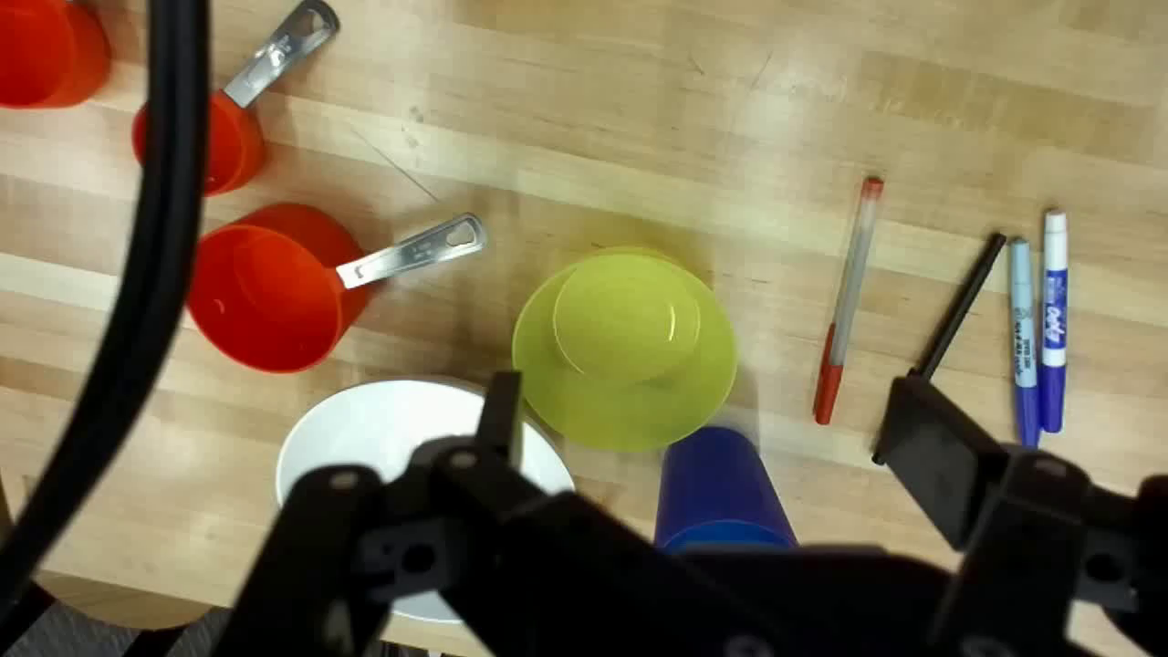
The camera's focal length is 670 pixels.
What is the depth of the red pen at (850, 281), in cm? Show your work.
Real size ≈ 15.3 cm
Edge pixels: (819, 424), (874, 176)
Size in the image = √((874 - 819)² + (424 - 176)²) = 254 px
Distance from the camera = focal length × real size / size in the image = 670 × 15.3 / 254 = 40.4 cm
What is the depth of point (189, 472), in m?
0.492
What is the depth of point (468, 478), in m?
0.109
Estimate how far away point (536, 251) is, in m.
0.387
